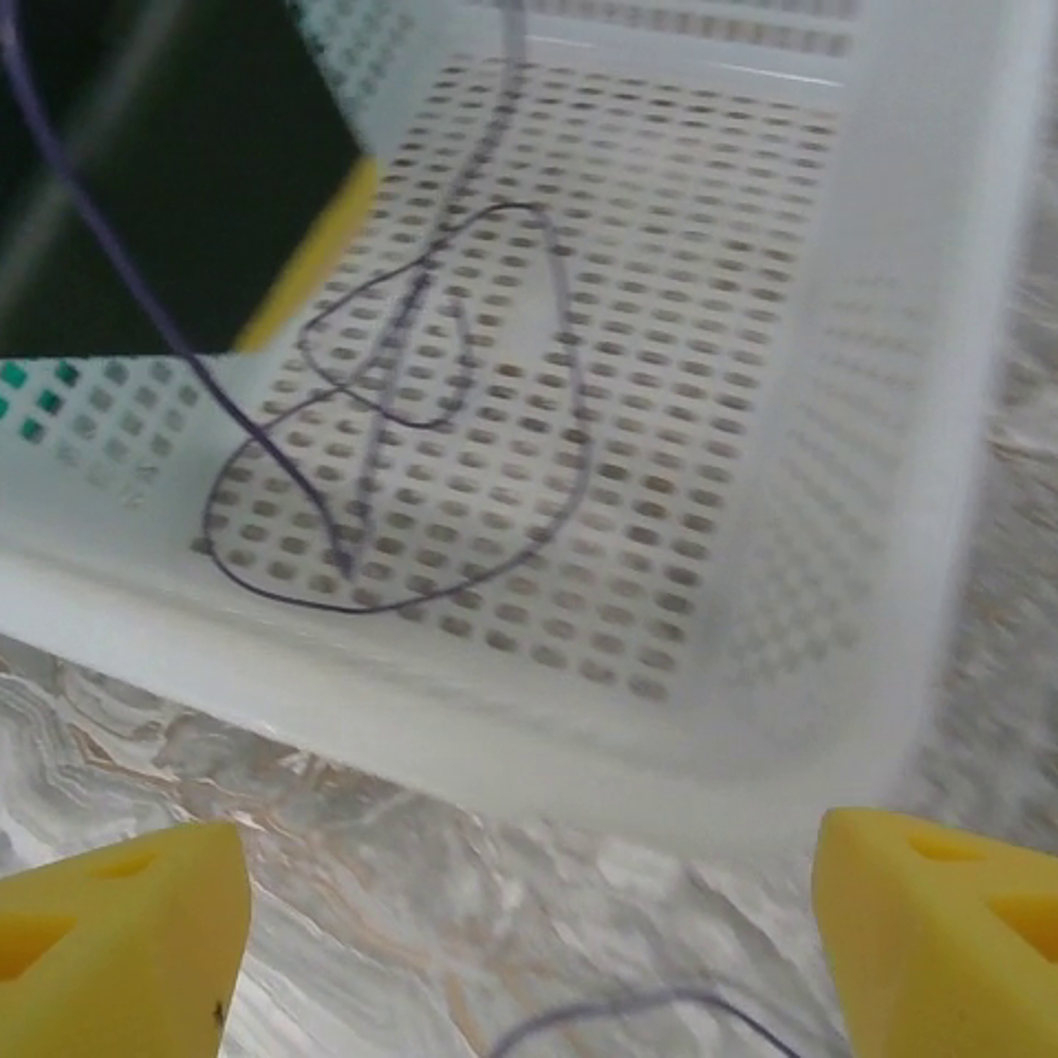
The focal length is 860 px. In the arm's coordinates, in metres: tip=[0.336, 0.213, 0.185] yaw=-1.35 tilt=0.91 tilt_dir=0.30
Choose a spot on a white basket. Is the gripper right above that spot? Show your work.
White basket: at (785, 181)
Where the gripper would land: (596, 918)
Offset right in the picture ≈ 0.089 m
Offset up in the picture ≈ 0.258 m
Picture right, in the arm's axes = (cos(yaw), sin(yaw)) = (cos(-1.35), sin(-1.35)) = (0.219, -0.976)
Picture up, in the arm's axes = (-sin(yaw), cos(yaw)) = (0.976, 0.219)
Move = offset right × picture right + offset up × picture up = 0.089 × (0.219, -0.976) + 0.258 × (0.976, 0.219) = (0.271, -0.030) m
Target = tip + move = (0.336, 0.213) + (0.271, -0.030) = (0.607, 0.183) m
Distance to move = √(0.271² + (-0.030)²) = 0.273 m
Lined up (within 0.02 m)? 0.273 ≥ 0.02, so no
